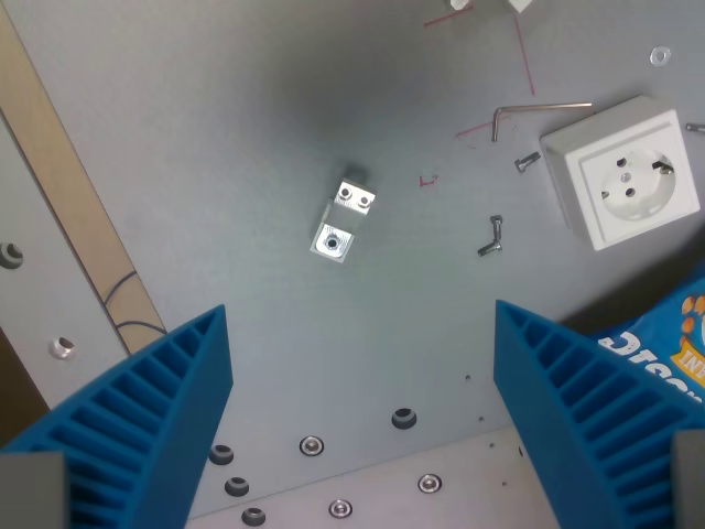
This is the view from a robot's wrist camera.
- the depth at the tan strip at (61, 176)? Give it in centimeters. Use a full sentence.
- The tan strip at (61, 176) appears at a camera distance of 32.6 centimeters.
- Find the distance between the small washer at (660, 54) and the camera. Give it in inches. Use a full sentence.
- In this image, the depth of the small washer at (660, 54) is roughly 12.3 inches.
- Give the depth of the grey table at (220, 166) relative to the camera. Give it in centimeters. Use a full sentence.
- From the viewpoint of this photo, the grey table at (220, 166) is 32.6 centimeters away.
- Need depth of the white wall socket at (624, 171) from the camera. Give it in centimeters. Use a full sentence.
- Relative to the camera, the white wall socket at (624, 171) sits at a depth of 31.1 centimeters.
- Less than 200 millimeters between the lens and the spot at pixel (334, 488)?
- no
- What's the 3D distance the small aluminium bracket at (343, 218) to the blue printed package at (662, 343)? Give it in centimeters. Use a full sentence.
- Taking depth into account, the small aluminium bracket at (343, 218) and the blue printed package at (662, 343) are 16.9 centimeters apart.
